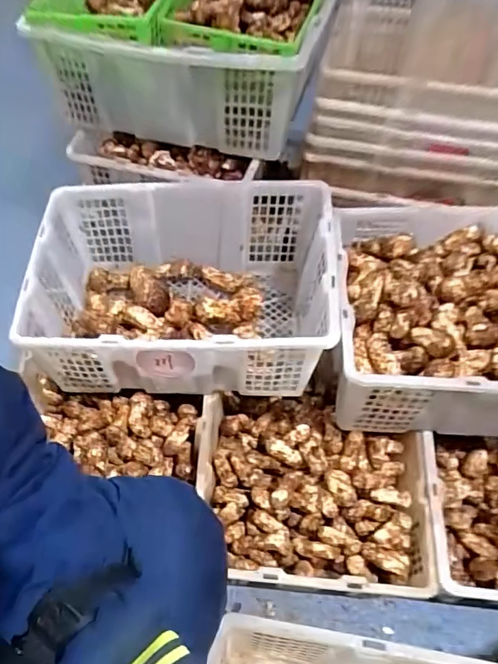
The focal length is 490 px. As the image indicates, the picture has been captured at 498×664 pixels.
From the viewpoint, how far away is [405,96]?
949 millimetres

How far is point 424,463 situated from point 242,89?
68.1 cm

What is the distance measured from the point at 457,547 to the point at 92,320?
715mm

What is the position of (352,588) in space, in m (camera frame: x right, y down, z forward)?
(0.147, 0.375, 0.652)

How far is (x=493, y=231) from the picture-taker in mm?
946

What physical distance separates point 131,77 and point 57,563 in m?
0.82

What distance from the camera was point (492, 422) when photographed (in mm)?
774

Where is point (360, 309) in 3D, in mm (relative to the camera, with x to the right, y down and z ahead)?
(151, -11, 778)

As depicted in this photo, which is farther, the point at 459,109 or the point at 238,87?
the point at 459,109

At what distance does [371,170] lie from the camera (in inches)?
41.23

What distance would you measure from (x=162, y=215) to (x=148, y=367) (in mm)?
338

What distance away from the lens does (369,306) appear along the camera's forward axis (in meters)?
0.77

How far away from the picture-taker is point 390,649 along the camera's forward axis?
442 mm

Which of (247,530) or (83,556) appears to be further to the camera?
(247,530)

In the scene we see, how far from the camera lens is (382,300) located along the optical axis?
793 millimetres

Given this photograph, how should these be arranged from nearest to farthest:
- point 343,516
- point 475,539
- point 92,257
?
point 343,516, point 475,539, point 92,257

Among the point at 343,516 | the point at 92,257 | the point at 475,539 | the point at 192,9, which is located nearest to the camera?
the point at 343,516

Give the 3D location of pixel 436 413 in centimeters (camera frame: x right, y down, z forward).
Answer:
(26.6, 13.9, 75.7)

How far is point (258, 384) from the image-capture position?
814mm

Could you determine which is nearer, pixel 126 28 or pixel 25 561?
pixel 25 561

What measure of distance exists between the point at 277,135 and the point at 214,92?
0.424 feet

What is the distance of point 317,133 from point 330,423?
510 mm

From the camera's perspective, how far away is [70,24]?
34.38 inches
